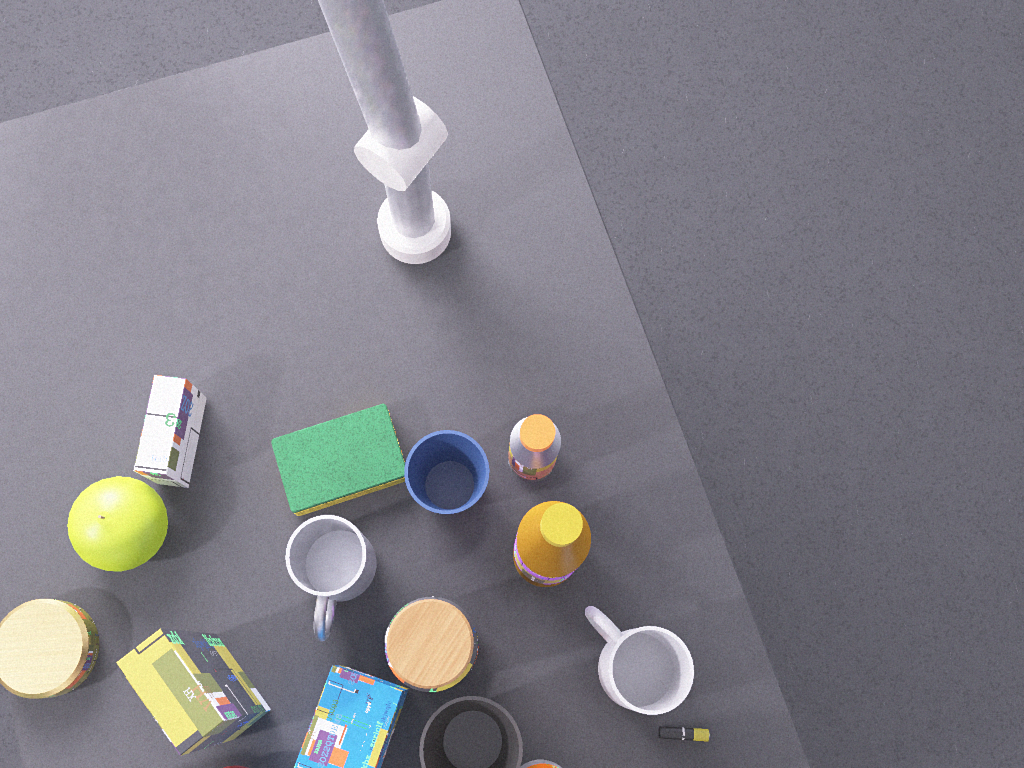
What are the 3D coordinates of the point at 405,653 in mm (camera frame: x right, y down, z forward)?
(-82, 208, 824)

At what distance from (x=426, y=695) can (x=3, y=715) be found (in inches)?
35.43

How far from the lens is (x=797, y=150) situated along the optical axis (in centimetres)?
180.0

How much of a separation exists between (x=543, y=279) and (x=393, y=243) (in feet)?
0.501

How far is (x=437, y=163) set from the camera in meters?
1.094

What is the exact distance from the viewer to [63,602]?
94.7 cm

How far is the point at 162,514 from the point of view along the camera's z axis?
3.124 ft

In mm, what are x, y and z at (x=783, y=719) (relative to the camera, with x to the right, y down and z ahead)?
(245, 303, 964)

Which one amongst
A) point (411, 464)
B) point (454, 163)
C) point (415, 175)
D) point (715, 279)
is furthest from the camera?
point (715, 279)

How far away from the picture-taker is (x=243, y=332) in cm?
104.4

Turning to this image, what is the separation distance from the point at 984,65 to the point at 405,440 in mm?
1377

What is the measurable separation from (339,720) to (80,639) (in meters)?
0.245

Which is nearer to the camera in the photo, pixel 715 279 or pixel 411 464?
pixel 411 464

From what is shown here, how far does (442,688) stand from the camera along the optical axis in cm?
83.6

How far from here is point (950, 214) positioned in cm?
177.6

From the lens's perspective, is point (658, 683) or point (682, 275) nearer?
point (658, 683)

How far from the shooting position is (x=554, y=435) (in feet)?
2.943

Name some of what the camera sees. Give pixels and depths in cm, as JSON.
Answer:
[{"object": "bottle", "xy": [551, 543], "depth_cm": 78.0}, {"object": "sponge", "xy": [339, 460], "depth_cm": 98.5}]
